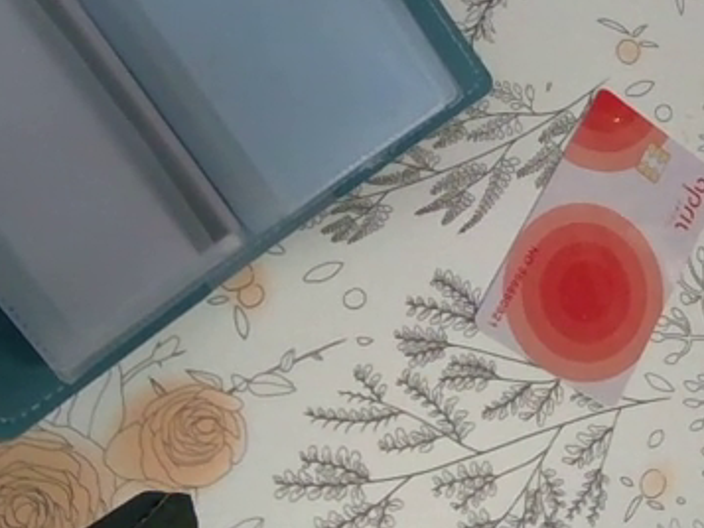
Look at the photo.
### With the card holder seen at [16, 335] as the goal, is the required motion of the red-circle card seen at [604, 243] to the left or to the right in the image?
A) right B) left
B)

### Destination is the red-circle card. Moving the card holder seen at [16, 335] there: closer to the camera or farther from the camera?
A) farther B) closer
A)

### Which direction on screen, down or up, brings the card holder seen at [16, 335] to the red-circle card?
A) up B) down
A)

